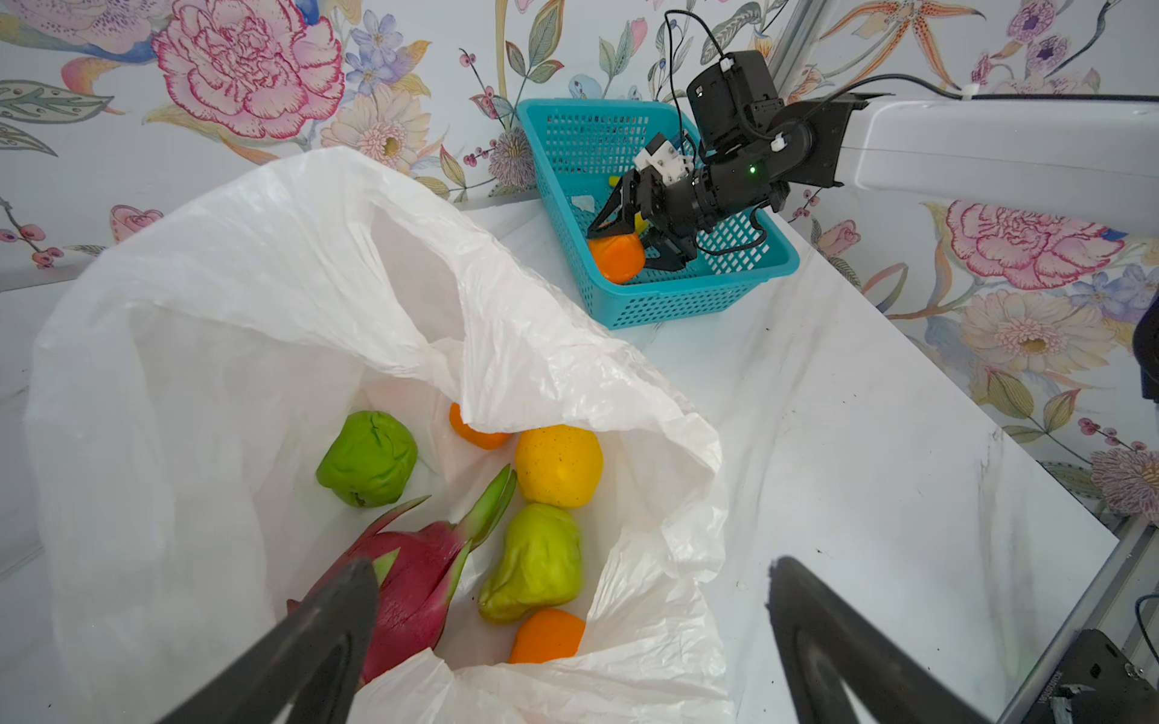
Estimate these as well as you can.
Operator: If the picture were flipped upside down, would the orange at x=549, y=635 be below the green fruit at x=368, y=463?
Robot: no
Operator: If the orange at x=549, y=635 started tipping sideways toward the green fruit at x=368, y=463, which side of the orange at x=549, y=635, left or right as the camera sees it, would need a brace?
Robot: left
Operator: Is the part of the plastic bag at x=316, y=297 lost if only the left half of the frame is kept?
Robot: no
